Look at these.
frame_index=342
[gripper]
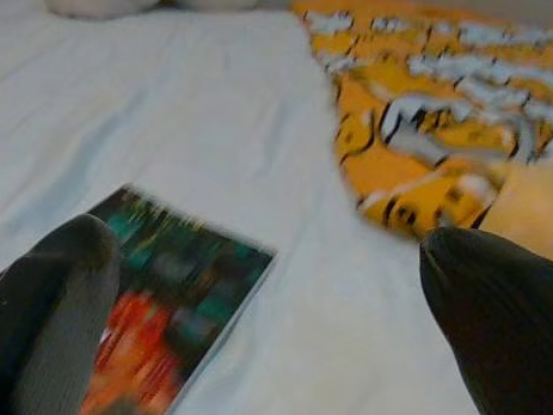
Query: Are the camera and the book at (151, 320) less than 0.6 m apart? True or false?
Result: True.
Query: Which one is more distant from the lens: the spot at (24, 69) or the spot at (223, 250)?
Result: The spot at (24, 69).
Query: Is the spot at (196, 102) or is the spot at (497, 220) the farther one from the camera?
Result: The spot at (196, 102).
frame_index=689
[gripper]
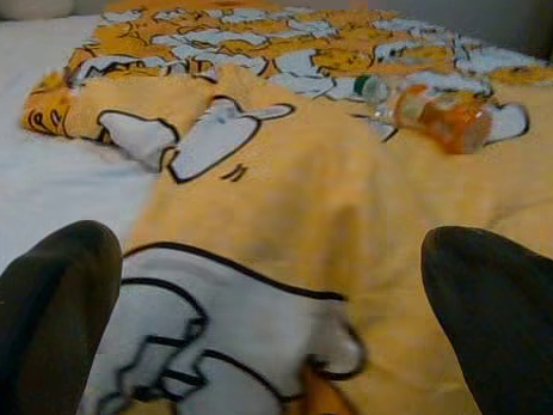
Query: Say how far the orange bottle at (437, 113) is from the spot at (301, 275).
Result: 0.280 m.
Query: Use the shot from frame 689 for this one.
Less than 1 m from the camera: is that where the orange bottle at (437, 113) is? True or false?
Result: True.
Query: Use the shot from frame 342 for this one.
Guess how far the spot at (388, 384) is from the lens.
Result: 0.287 m.
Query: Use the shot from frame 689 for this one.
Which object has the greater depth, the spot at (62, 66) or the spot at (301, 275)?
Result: The spot at (62, 66).
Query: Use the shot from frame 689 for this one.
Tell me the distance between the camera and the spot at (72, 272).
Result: 0.077 m.
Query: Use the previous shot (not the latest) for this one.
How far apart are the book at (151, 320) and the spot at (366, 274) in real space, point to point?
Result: 0.159 m.
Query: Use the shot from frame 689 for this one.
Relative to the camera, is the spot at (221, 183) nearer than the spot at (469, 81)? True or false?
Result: True.
